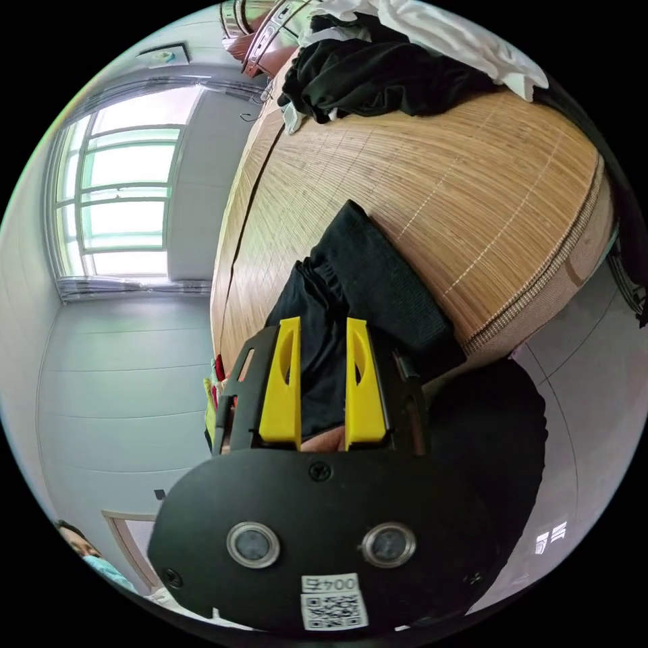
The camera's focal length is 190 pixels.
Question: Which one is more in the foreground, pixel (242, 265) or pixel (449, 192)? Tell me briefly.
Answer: Should be pixel (449, 192).

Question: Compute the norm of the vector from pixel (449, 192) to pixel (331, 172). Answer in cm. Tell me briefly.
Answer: 23.5 cm or so.

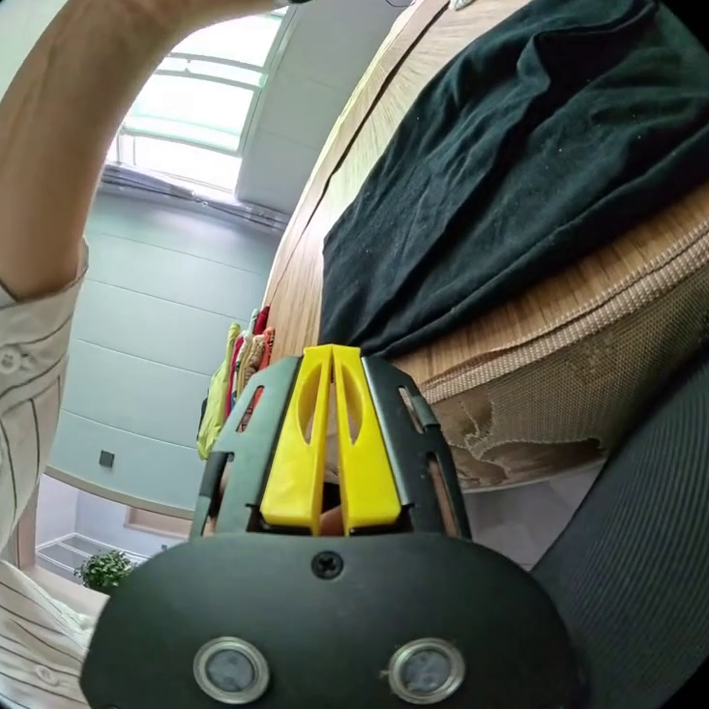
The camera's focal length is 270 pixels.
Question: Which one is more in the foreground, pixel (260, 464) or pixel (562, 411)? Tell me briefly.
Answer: Should be pixel (260, 464).

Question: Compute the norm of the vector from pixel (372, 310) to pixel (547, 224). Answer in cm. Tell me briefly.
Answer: 18.1 cm or so.

